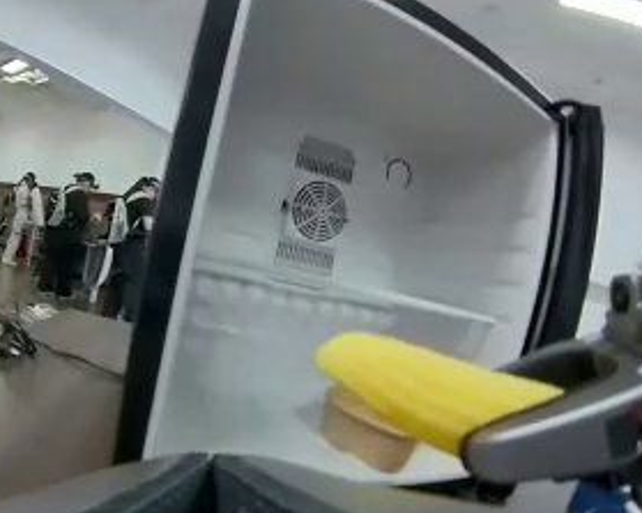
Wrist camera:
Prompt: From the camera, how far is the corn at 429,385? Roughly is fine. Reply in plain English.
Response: In this image, the depth of the corn at 429,385 is roughly 17 cm.

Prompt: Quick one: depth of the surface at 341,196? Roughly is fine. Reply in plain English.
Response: From the lens, the surface at 341,196 is about 50 cm away.

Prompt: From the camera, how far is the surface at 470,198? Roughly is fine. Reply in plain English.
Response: In camera coordinates, the surface at 470,198 has a depth of 49 cm.

